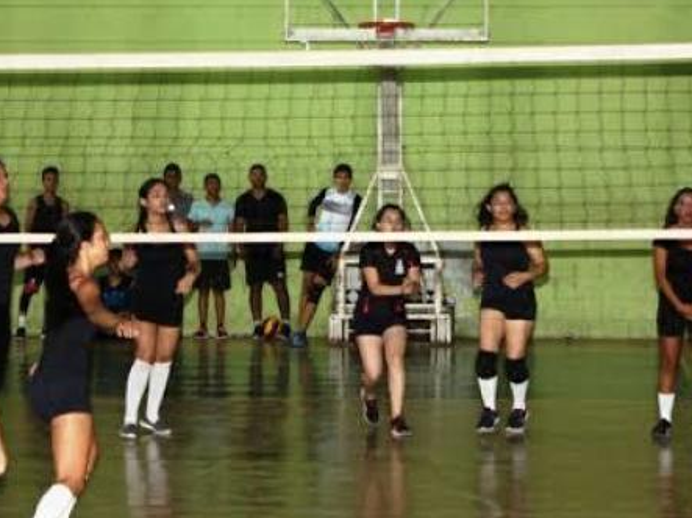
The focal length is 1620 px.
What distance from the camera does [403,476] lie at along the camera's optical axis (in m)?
10.2

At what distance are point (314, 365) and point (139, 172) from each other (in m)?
4.29

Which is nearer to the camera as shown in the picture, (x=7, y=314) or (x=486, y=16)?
(x=7, y=314)

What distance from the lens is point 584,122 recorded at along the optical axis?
770 inches

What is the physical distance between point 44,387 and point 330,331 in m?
11.6

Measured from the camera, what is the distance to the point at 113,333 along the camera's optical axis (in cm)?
807

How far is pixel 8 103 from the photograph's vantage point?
19770 mm

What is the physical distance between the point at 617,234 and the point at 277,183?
10490 millimetres

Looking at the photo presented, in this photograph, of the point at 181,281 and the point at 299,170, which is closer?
the point at 181,281

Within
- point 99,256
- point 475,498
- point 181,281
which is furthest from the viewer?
point 181,281

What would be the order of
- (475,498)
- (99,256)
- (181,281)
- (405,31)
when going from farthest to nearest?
(405,31) > (181,281) > (475,498) > (99,256)

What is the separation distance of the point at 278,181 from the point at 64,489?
12.4m

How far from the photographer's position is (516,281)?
1173 cm

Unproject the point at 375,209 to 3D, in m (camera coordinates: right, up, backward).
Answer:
(0.36, 0.59, -19.47)

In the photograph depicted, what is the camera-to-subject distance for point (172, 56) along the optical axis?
10062 millimetres

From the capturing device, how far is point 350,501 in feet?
30.5

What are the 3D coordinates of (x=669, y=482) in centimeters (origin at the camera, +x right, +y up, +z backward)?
(198, -137, -984)

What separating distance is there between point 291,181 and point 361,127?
1.09 metres

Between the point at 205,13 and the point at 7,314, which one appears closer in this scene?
the point at 7,314

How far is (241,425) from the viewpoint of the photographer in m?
12.5

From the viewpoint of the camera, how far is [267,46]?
65.6ft

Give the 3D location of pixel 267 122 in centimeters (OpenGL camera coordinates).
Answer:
(-96, 169, -2005)

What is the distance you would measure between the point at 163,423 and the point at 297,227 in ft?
25.5
